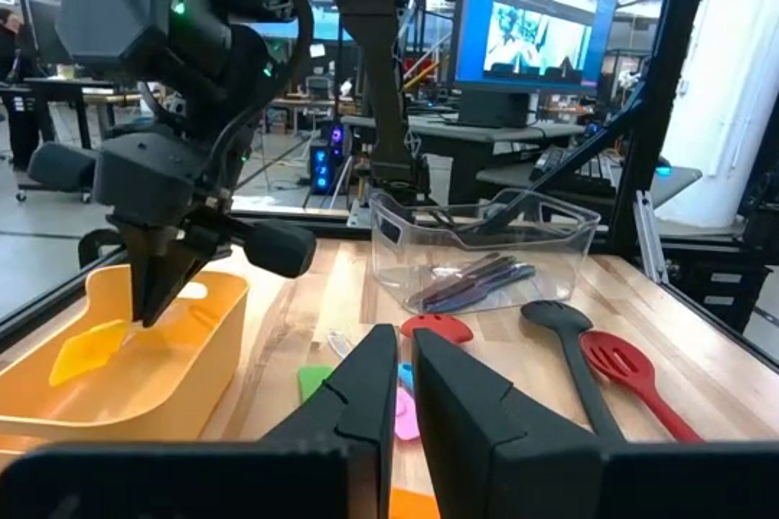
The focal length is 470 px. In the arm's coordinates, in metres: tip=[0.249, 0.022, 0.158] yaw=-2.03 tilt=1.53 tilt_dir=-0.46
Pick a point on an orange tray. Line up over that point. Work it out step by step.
Orange tray: at (208, 353)
Spot straight below the gripper: below the image
Offset right in the image ≈ -0.109 m
Offset up in the image ≈ 0.174 m
Image right, in the arm's axes = (cos(yaw), sin(yaw)) = (cos(-2.03), sin(-2.03)) = (-0.443, -0.896)
Image up, in the arm's axes = (-sin(yaw), cos(yaw)) = (0.896, -0.443)
Move = offset right × image right + offset up × image up = -0.109 × (-0.443, -0.896) + 0.174 × (0.896, -0.443) = (0.204, 0.021) m
Target = tip + move = (0.249, 0.022) + (0.204, 0.021) = (0.453, 0.043) m
Length of the move = √(0.204² + 0.021²) = 0.205 m
Lined up before moving (within 0.02 m)? 0.205 ≥ 0.02, so no
